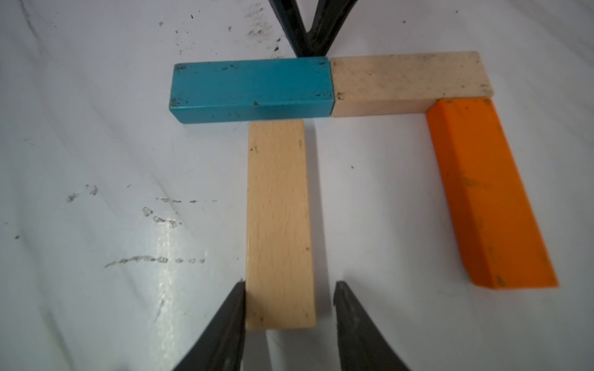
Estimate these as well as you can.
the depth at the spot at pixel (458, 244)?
It's 10.5 cm away.
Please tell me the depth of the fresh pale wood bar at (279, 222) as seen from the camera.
The fresh pale wood bar at (279, 222) sits about 9.5 cm away.
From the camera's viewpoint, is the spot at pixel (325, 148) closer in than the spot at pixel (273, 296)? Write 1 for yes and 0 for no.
0
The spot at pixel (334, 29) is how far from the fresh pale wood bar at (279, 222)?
I'd say 10.2 cm.
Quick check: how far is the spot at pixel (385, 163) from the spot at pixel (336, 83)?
Approximately 5.0 cm.
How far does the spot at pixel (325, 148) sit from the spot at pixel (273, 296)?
I'd say 7.5 cm.
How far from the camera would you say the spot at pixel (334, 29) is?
11.4 cm or so.
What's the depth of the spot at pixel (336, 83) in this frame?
The depth is 11.5 cm.
